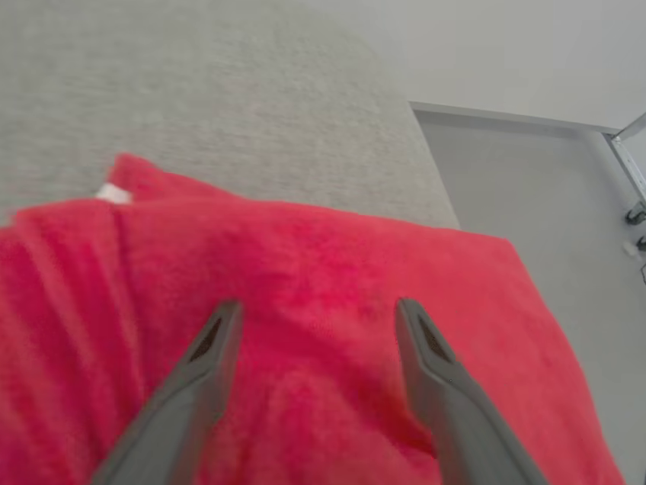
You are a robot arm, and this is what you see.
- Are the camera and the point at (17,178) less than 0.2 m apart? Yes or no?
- Yes
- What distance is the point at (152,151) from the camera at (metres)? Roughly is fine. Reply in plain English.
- The point at (152,151) sits 0.18 m from the camera.
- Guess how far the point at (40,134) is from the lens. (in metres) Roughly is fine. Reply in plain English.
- From where the picture was taken, the point at (40,134) is about 0.16 m away.
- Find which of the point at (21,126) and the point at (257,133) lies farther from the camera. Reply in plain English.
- Comparing the point at (257,133) and the point at (21,126), the more distant object is the point at (257,133).
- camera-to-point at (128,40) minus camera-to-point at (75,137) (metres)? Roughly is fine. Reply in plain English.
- The difference in camera distance, the point at (128,40) minus the point at (75,137), is 0.05 m.
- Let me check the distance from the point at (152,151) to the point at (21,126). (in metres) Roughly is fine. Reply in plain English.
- The actual distance between the point at (152,151) and the point at (21,126) is close to 0.06 m.
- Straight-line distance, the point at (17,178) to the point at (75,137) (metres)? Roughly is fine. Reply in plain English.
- Between the point at (17,178) and the point at (75,137), the distance is 0.03 m.
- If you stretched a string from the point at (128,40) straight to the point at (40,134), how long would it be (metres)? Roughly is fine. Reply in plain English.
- Taking depth into account, the point at (128,40) and the point at (40,134) are 0.09 m apart.
